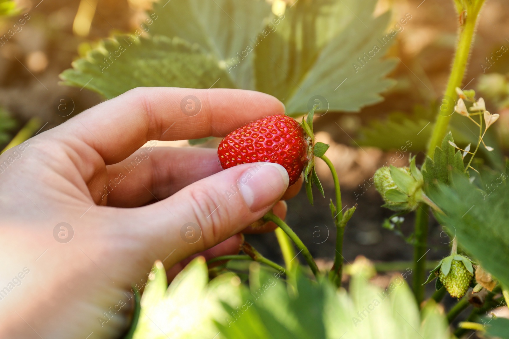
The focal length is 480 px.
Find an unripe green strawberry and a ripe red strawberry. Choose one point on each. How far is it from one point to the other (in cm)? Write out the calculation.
Unripe green strawberry: pixel (400, 186), depth ~ 17.8 cm
Ripe red strawberry: pixel (268, 145), depth ~ 19.2 cm
Gap across the image ~ 5.1 cm
Depth gap = 19.2 - 17.8 = 1.4 cm
Distance = sqrt(gap across the image**2 + depth gap**2) = sqrt(5.1**2 + 1.4**2) = 5.3 cm
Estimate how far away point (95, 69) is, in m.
0.267
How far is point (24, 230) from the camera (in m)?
0.165
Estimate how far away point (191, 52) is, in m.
0.277
